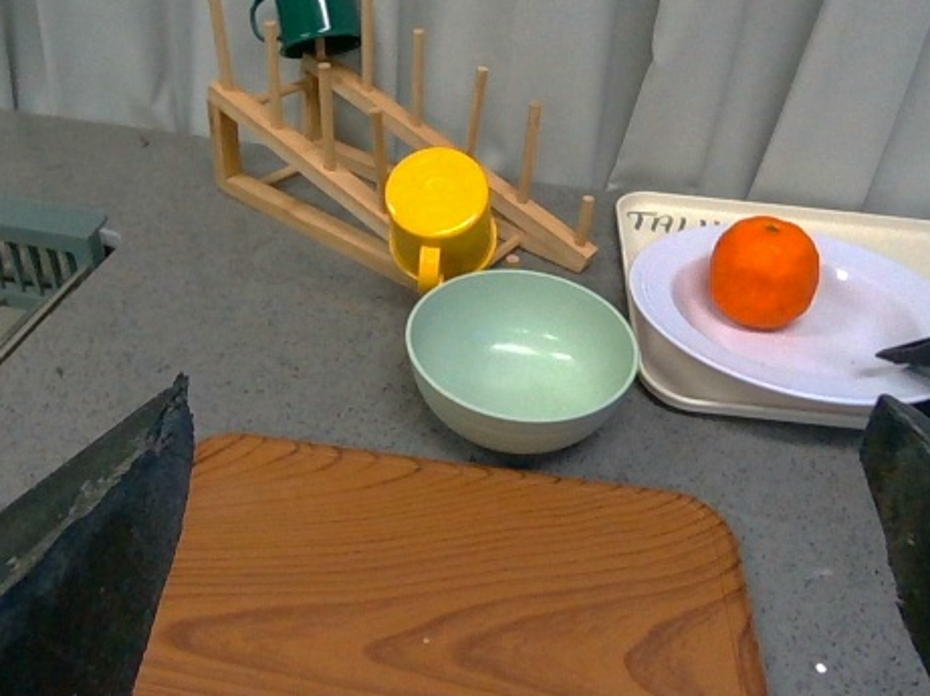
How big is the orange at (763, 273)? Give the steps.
Real size: about 8.0 cm
Edge pixels: (763, 216), (763, 329)
Size in pixels = 329 - 216 = 113 px
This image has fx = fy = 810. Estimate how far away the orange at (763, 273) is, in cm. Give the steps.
Depth = focal length * real size / size in pixels = 810 * 8.0 / 113 = 57.3 cm
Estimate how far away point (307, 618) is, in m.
0.372
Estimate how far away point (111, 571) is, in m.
0.079
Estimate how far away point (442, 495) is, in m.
0.436
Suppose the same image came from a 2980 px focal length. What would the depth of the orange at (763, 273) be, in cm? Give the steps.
Depth = focal length * real size / size in pixels = 2980 * 8.0 / 113 = 211.0 cm
